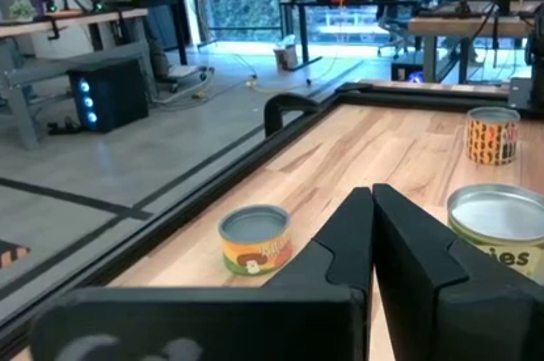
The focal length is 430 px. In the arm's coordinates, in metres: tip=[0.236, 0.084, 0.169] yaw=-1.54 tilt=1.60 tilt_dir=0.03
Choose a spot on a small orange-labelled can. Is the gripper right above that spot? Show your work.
Small orange-labelled can: at (256, 242)
Where the gripper would land: below the picture
Error right in the picture ≈ -0.080 m
Error up in the picture ≈ 0.209 m
Picture right, in the arm's axes = (cos(yaw), sin(yaw)) = (cos(-1.54), sin(-1.54)) = (0.031, -1.000)
Picture up, in the arm's axes = (-sin(yaw), cos(yaw)) = (1.000, 0.031)
Move = error right × picture right + error up × picture up = -0.080 × (0.031, -1.000) + 0.209 × (1.000, 0.031) = (0.207, 0.086) m
Target = tip + move = (0.236, 0.084) + (0.207, 0.086) = (0.443, 0.170) m
Length of the move = √(0.207² + 0.086²) = 0.224 m
Lined up (within 0.02 m)? 0.224 ≥ 0.02, so no
